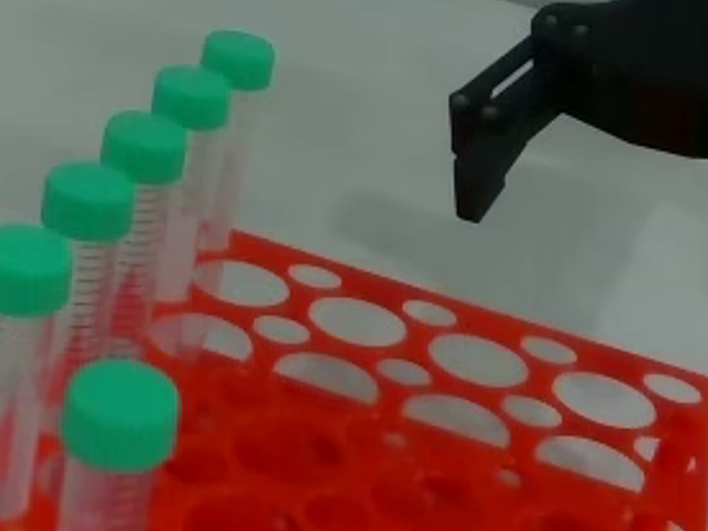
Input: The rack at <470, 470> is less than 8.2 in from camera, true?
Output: No.
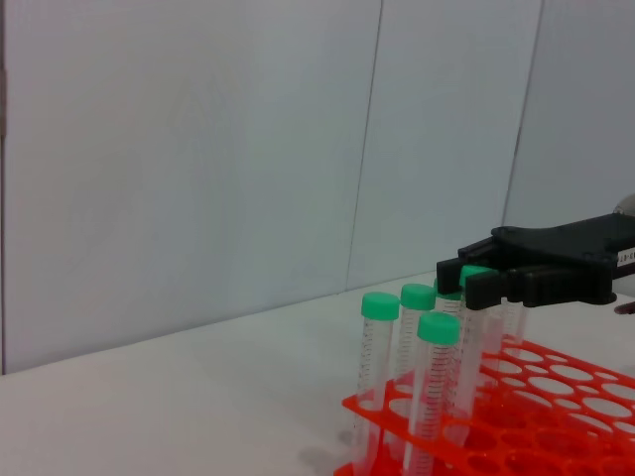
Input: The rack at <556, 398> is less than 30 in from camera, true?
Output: Yes.
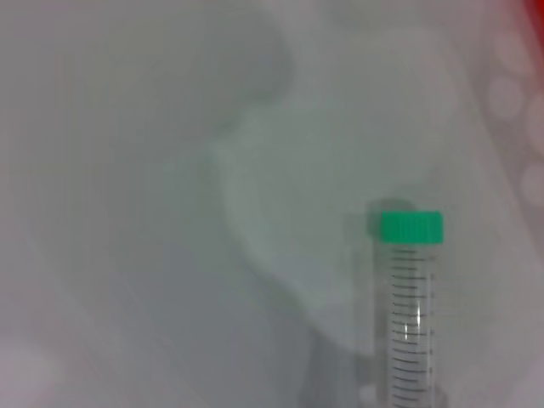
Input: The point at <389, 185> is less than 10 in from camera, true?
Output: Yes.
